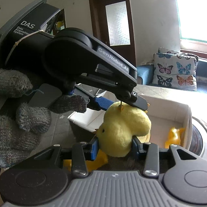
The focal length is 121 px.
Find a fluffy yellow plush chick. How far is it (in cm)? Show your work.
Position in the image: (123, 127)
Endpoints: (100, 148), (140, 109)
Apparent size = sqrt((140 - 100)^2 + (148 - 109)^2) = 56 px
Actual size: about 6.4 cm
Depth = focal length * actual size / apparent size = 121 * 6.4 / 56 = 13.8 cm
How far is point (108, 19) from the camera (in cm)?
206.4
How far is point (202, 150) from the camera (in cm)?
23.5
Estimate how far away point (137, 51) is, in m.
1.898
